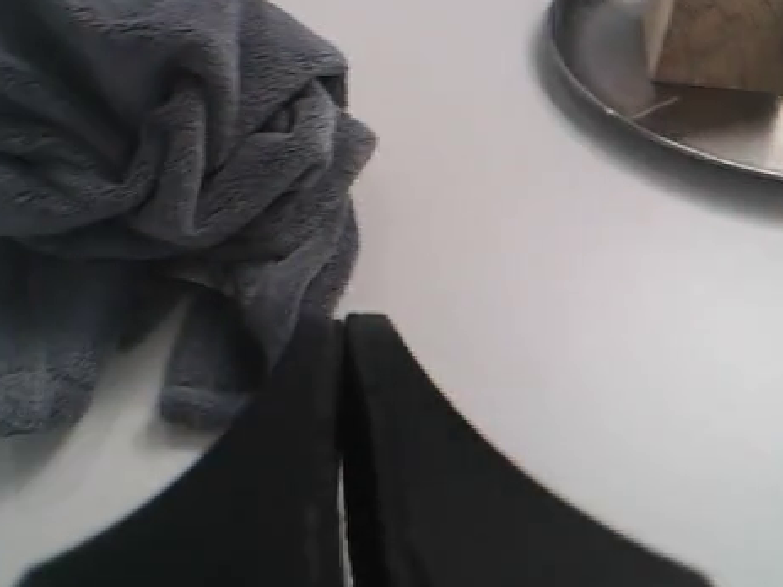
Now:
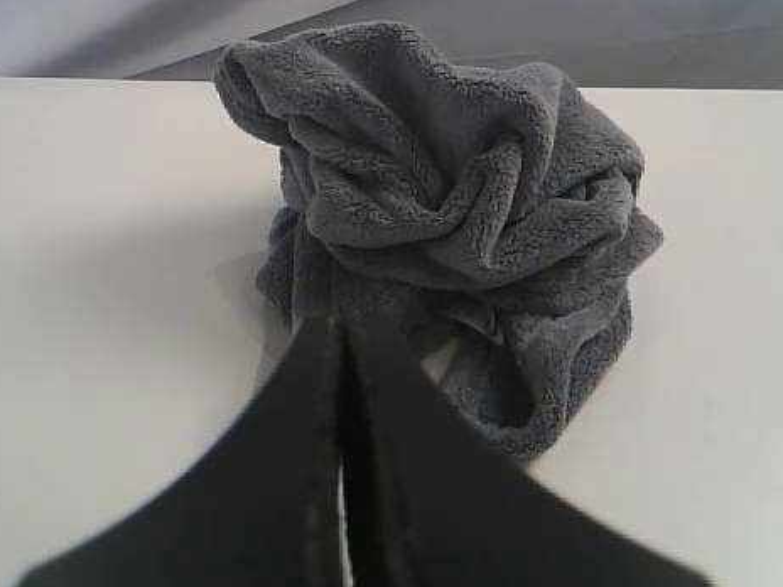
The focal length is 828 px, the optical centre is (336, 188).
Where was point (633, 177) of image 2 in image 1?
[338, 79]
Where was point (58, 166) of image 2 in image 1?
out of view
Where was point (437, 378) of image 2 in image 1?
[169, 353]
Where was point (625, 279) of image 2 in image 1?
[344, 195]
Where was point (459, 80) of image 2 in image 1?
[110, 26]
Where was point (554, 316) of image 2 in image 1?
[277, 259]
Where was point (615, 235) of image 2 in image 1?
[321, 164]
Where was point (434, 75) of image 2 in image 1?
[79, 23]
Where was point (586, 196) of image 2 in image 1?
[287, 123]
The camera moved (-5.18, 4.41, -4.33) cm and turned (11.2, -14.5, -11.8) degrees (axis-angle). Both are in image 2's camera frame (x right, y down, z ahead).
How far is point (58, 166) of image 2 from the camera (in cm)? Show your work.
In image 1: out of view, so can't triangulate
Depth by eye ~ 59.0 cm
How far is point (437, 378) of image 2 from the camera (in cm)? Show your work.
In image 1: (169, 353)
Lens distortion: small
Corrected for the turn = (169, 353) rotated by (-11.2, 14.5, 11.8) degrees = (328, 506)
Shift in y = 506 - 378 = 128 px
Pixels from centre = 506 - 188 = 318 px
Depth = (focal length * move down - pixels from centre * move ahead) / shift = (828 * 4.41 - 318 * (-4.33)) / 128 = (3651.48 - (-1376.94)) / 128 = 5028.42 / 128 = 39.3 cm
